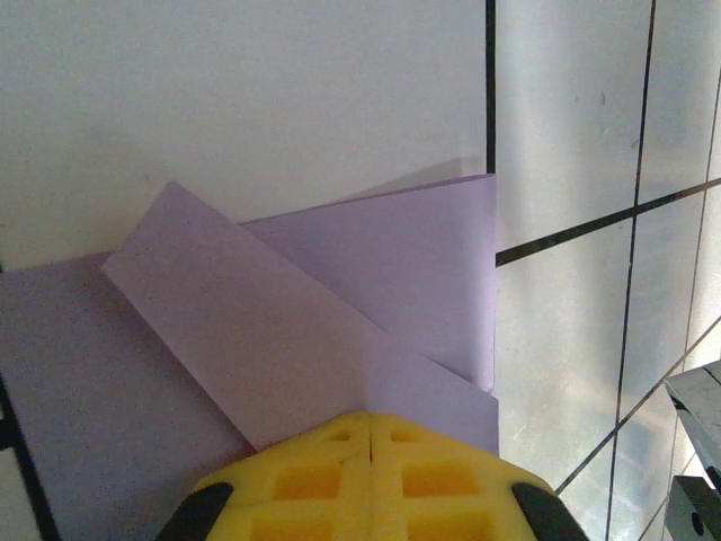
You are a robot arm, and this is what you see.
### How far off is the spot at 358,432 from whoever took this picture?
approx. 8.1 centimeters

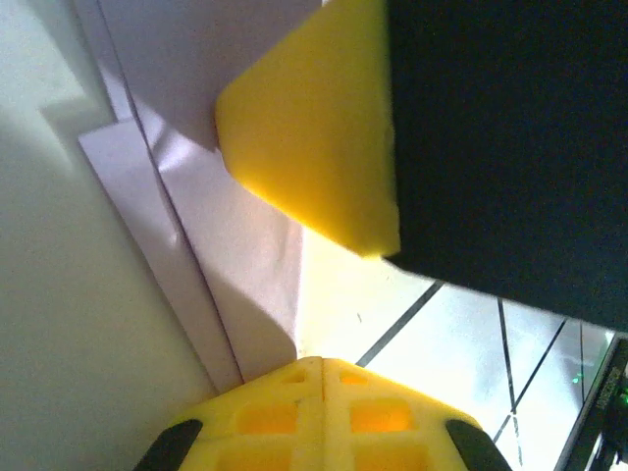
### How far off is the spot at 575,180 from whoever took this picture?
approx. 4.0 centimeters

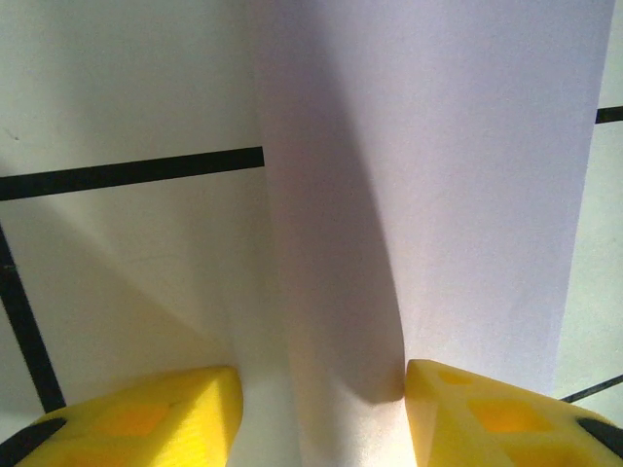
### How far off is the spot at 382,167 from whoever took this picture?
approx. 8.2 centimeters

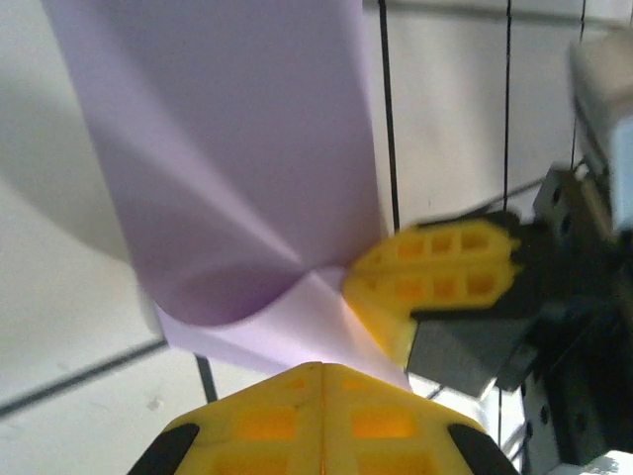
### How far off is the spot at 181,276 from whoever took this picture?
approx. 12.2 centimeters

